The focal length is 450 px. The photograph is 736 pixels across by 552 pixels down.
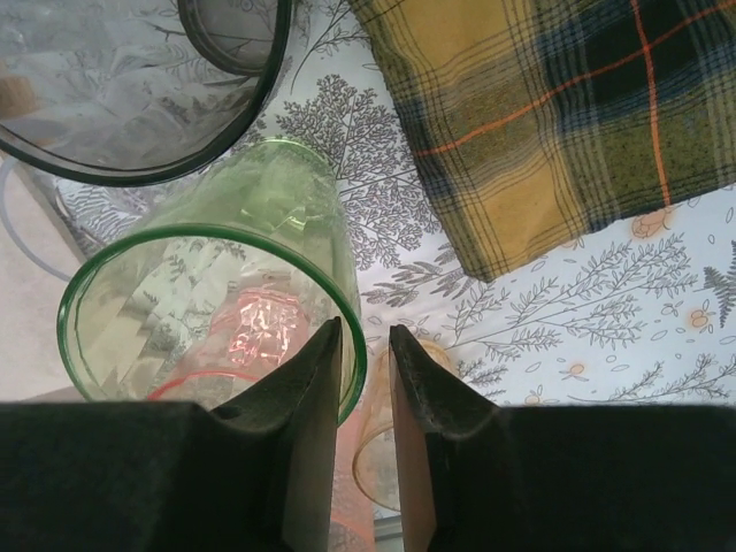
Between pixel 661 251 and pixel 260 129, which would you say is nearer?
pixel 260 129

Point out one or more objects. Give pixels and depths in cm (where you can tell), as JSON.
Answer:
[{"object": "plaid cloth", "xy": [576, 115], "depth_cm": 20.0}, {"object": "tall green glass", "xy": [292, 196]}]

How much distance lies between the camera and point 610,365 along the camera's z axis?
29.8 cm

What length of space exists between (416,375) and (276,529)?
0.140 feet

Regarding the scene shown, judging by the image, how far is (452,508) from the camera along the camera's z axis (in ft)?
0.197

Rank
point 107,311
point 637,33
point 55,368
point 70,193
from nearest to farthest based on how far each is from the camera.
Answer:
point 107,311 < point 637,33 < point 70,193 < point 55,368

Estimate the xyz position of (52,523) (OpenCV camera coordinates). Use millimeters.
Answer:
(-21, 17, 30)

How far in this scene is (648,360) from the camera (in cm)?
29.6

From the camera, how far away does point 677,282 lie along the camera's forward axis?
0.880 feet

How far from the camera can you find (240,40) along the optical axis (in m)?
0.210

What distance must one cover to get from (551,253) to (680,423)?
24.1 cm

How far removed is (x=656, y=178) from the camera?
0.703 feet

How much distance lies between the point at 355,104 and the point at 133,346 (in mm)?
150

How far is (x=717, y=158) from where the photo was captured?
203mm

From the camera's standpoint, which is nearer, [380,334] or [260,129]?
[260,129]

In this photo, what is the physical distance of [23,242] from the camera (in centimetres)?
25.8

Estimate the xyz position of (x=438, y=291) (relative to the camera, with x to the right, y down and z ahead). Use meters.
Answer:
(0.041, 0.011, 0.274)

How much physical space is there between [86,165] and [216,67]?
0.137 metres
